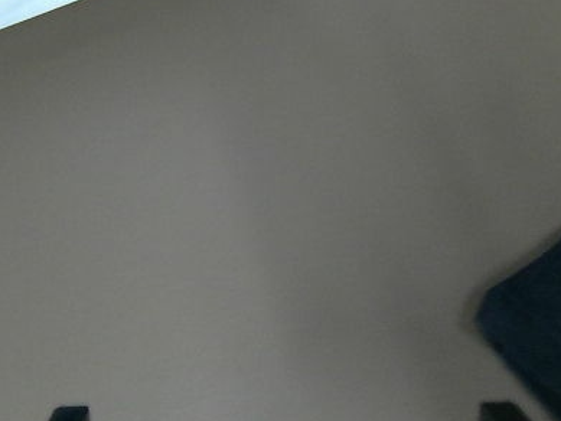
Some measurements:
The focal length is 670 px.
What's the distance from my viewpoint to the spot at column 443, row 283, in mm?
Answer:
~357 mm
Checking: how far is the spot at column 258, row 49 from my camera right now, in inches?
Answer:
~16.9 in
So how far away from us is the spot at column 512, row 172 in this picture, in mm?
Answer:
~367 mm
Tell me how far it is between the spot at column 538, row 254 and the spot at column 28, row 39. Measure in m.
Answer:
~0.382 m
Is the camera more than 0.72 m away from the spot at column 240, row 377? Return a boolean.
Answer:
false
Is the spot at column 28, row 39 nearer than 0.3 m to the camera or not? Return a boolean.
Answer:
false
